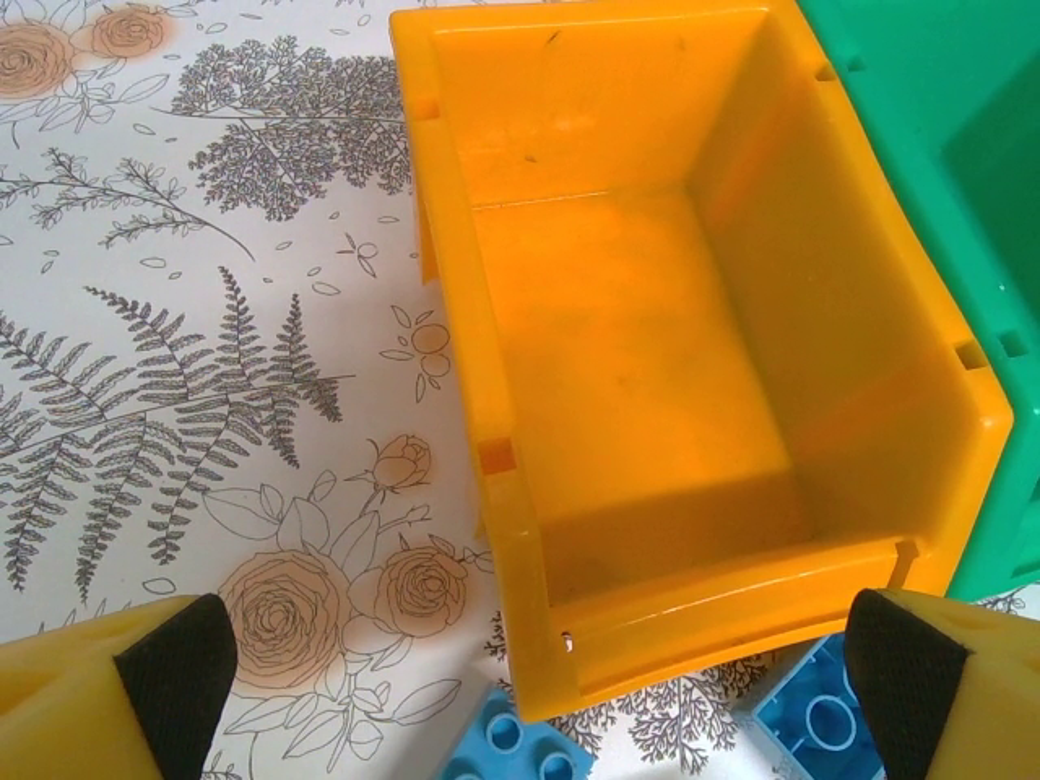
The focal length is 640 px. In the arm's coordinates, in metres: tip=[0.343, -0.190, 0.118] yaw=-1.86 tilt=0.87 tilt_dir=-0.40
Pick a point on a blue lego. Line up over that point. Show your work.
Blue lego: at (499, 748)
Spot straight below the gripper: (510, 635)
Offset right in the image ≈ 0.001 m
Offset up in the image ≈ -0.026 m
Image right, in the arm's axes = (cos(yaw), sin(yaw)) = (cos(-1.86), sin(-1.86)) = (-0.285, -0.958)
Image up, in the arm's axes = (-sin(yaw), cos(yaw)) = (0.958, -0.285)
Move = offset right × image right + offset up × image up = 0.001 × (-0.285, -0.958) + (-0.026) × (0.958, -0.285) = (-0.025, 0.006) m
New position = tip + move = (0.343, -0.190) + (-0.025, 0.006) = (0.318, -0.184) m
Distance to move = √((-0.025)² + 0.006²) = 0.026 m
Lined up before moving (within 0.02 m)? 0.026 ≥ 0.02, so no
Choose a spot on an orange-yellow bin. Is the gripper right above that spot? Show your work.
Orange-yellow bin: at (738, 415)
Spot straight below the gripper: (510, 635)
Offset right in the image ≈ 0.085 m
Offset up in the image ≈ 0.073 m
Image right, in the arm's axes = (cos(yaw), sin(yaw)) = (cos(-1.86), sin(-1.86)) = (-0.285, -0.958)
Image up, in the arm's axes = (-sin(yaw), cos(yaw)) = (0.958, -0.285)
Move = offset right × image right + offset up × image up = 0.085 × (-0.285, -0.958) + 0.073 × (0.958, -0.285) = (0.046, -0.102) m
New position = tip + move = (0.343, -0.190) + (0.046, -0.102) = (0.389, -0.292) m
Distance to move = √(0.046² + (-0.102)²) = 0.112 m
Lined up (within 0.02 m)? 0.112 ≥ 0.02, so no
